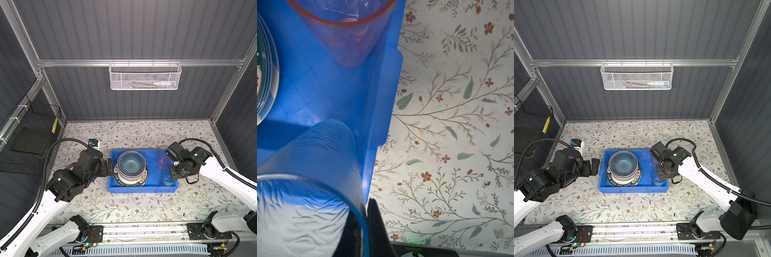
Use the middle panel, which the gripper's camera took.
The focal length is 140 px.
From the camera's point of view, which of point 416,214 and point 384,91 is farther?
point 416,214

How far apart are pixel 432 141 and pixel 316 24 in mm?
240

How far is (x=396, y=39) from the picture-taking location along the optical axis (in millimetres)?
136

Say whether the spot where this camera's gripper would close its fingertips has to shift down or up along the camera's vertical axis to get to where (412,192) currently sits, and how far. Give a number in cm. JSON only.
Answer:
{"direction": "down", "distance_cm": 6.3}

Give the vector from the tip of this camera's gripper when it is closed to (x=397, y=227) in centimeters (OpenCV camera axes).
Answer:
(3.6, 13.0, 19.5)

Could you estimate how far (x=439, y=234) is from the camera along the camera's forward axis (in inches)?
12.18

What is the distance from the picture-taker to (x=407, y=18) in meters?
0.223

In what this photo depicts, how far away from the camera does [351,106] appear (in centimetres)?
22.5

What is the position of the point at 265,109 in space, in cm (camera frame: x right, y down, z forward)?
(-17.3, -2.5, 18.5)

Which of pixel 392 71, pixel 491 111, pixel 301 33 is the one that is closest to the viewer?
pixel 392 71

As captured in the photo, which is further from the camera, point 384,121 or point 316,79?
point 316,79

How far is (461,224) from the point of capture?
31.4 cm

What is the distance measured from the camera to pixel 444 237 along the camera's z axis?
0.312 meters

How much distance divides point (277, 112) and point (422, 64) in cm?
24.1

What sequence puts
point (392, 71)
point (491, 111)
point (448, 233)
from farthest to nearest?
point (448, 233), point (491, 111), point (392, 71)

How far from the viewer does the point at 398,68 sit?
0.458ft

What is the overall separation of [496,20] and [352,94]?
0.830ft

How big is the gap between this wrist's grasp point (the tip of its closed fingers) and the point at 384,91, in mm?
95

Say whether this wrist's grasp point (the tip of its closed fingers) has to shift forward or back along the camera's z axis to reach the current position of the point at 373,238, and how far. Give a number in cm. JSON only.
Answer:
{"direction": "back", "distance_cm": 3.1}

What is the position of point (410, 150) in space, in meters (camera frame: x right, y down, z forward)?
(0.042, 0.037, 0.265)

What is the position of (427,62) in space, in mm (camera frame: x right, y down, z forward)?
(65, -100, 242)

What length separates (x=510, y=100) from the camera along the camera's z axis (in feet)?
0.927

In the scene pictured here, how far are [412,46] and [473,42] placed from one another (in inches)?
3.91

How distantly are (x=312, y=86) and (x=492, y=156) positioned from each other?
337 millimetres

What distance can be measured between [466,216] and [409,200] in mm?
122

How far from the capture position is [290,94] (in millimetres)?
203

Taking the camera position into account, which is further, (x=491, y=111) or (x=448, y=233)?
(x=448, y=233)
